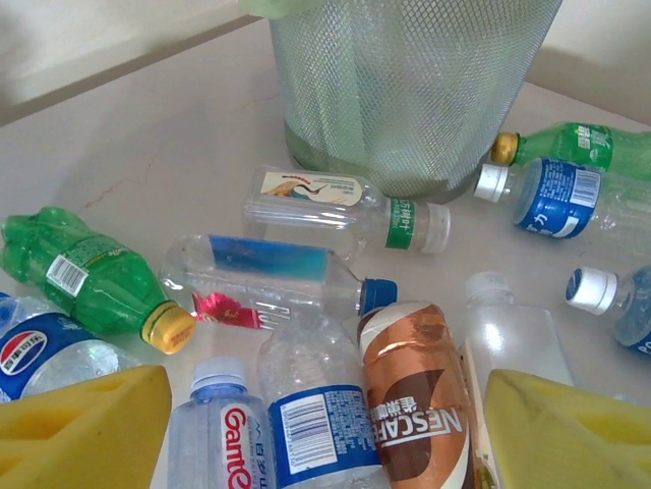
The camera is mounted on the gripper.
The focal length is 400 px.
<question>how about the brown Nescafe bottle seen at x=418, y=408, up or down from the tool axis in the gripper cam?
(a) down
(b) up</question>
<answer>(a)</answer>
<question>How far is the brown Nescafe bottle seen at x=418, y=408 laterally from where the fingertips are?
(a) right: 4.7 cm
(b) left: 4.7 cm</question>
<answer>(a)</answer>
